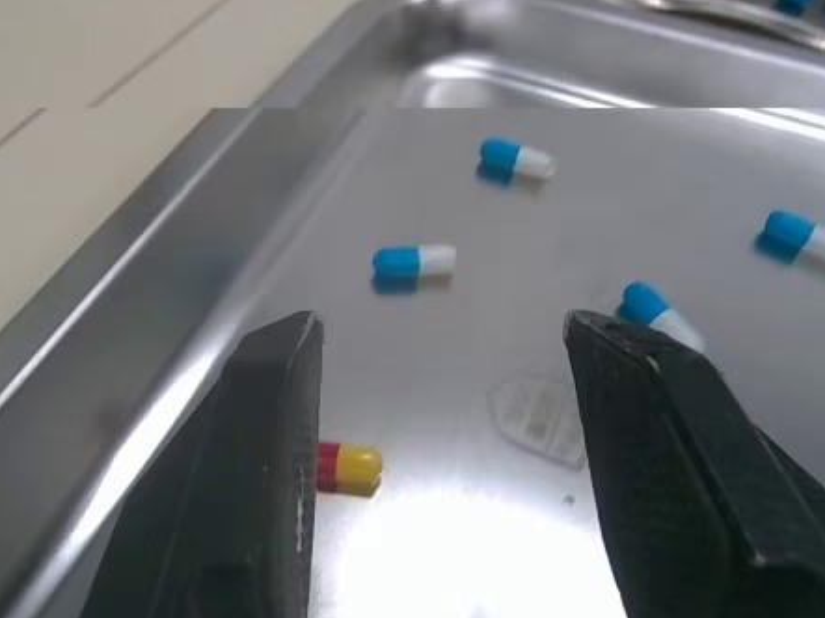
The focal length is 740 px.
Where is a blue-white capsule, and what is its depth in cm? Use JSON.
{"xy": [395, 259], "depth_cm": 18.6}
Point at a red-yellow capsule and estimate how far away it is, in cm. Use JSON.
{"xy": [351, 468], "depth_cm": 14.8}
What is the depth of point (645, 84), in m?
0.243
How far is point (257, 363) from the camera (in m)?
0.078
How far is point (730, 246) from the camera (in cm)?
19.9
